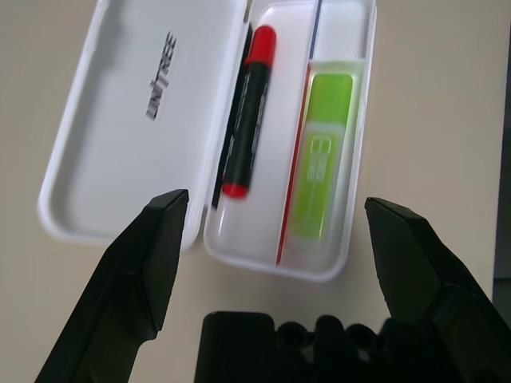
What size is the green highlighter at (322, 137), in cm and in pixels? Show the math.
Physical size ≈ 10.8 cm
Edge pixels: (305, 239), (334, 74)
Apparent size = √((334 − 305)² + (239 − 74)²) = 168 px
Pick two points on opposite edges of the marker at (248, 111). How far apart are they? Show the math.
Physical size ≈ 1.7 cm
Edge pixels: (238, 109), (263, 114)
Apparent size = √((263 − 238)² + (114 − 109)²) = 25 px
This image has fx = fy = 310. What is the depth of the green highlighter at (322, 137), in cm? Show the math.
Depth = focal length × physical size / apparent size = 310 × 10.8 / 168 = 19.9 cm
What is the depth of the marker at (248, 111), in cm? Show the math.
Depth = focal length × physical size / apparent size = 310 × 1.7 / 25 = 21.1 cm
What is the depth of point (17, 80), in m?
0.304
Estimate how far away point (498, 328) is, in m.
0.064
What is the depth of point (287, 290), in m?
0.187
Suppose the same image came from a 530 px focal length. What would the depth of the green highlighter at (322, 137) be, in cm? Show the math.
Depth = focal length × physical size / apparent size = 530 × 10.8 / 168 = 34.1 cm
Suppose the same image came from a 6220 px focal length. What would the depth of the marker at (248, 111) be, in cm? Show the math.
Depth = focal length × physical size / apparent size = 6220 × 1.7 / 25 = 423.0 cm
